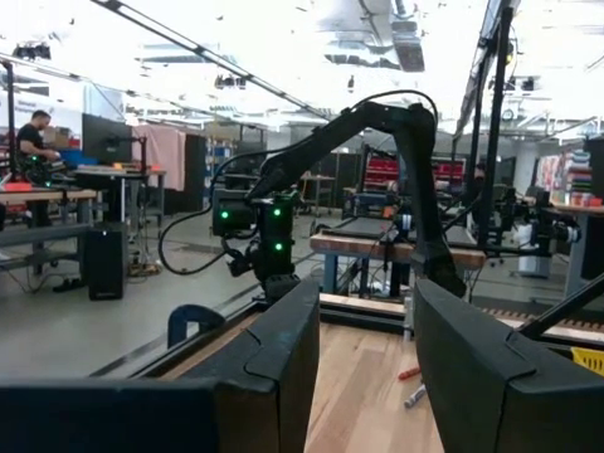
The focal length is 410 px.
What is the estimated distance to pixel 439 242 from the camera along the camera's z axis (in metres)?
0.72

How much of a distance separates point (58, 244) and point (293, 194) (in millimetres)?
4131

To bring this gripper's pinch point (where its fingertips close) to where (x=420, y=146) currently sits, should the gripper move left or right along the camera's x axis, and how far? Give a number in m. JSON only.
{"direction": "right", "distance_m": 0.184}

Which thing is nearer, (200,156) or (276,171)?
(276,171)

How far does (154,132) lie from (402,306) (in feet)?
17.16

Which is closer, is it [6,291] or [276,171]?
[276,171]

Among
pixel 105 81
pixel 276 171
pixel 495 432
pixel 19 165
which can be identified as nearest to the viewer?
pixel 495 432

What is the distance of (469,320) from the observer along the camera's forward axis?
7.7cm

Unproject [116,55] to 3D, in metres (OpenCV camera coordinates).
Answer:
(-2.334, -2.155, 5.329)

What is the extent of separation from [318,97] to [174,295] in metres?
3.28

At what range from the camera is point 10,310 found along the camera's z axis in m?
3.17

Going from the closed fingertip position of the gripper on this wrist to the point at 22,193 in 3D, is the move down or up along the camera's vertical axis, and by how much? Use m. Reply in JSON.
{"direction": "up", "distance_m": 0.266}

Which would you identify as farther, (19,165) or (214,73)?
(214,73)

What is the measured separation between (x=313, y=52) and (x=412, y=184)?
16.841ft

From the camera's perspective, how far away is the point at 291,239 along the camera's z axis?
71.1cm

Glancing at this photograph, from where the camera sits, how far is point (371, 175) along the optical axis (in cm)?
340.2

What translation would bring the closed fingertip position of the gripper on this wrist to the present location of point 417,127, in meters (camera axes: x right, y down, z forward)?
(0.174, -0.185, 0.559)

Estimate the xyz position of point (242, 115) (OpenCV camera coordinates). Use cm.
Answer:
(-80.0, -151.0, 562.0)

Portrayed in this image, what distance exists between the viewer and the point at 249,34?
5135 millimetres

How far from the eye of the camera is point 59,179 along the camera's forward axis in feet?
12.29

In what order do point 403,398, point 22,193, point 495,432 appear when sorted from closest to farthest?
point 495,432 → point 403,398 → point 22,193

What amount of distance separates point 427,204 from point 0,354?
278.2 centimetres

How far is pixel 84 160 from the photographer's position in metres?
4.05

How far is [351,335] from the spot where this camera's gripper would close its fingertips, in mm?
677

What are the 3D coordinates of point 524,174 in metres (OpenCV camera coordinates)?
(2.784, -0.656, 4.900)

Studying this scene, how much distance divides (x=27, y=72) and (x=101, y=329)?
142.21 inches

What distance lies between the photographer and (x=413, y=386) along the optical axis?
0.57 m
